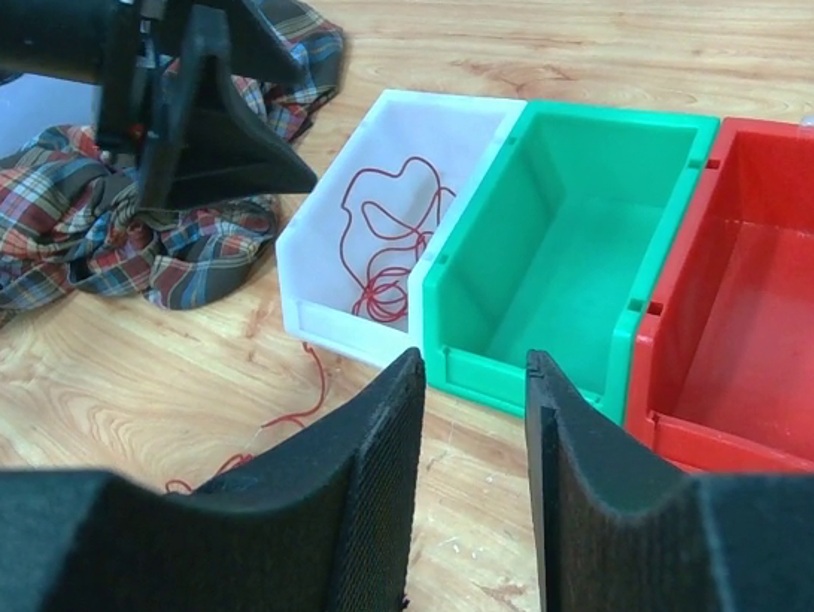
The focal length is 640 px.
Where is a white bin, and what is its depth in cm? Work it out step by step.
Pixel: (374, 220)
Endpoints: (325, 347), (434, 94)
Size in the image = sqrt((434 - 325)^2 + (347 - 94)^2) = 275 px
Physical size: about 18.5 cm
Depth = focal length * physical size / size in the image = 640 * 18.5 / 275 = 43.1 cm
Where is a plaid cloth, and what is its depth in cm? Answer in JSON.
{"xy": [45, 233], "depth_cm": 54.0}
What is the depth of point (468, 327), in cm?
38.0
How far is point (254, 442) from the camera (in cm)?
42.9
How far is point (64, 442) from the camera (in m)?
0.488
